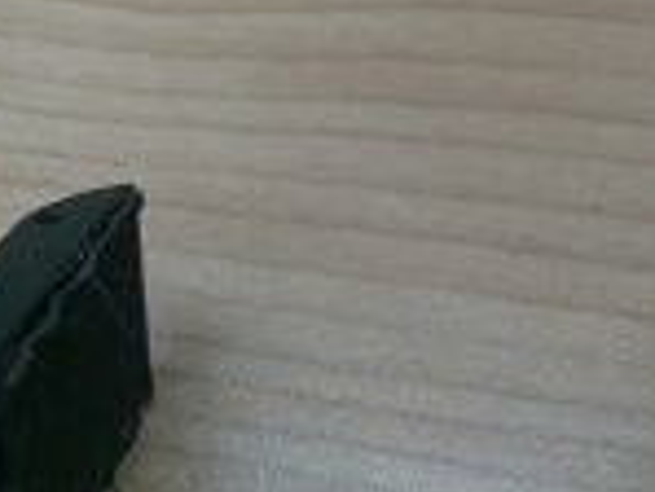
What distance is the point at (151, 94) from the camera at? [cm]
12.4

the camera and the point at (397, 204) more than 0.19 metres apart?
nope

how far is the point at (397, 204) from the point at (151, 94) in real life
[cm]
3.6

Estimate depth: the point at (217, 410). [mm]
105

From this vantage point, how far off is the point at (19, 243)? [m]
0.079

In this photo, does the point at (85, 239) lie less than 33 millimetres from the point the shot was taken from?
nope

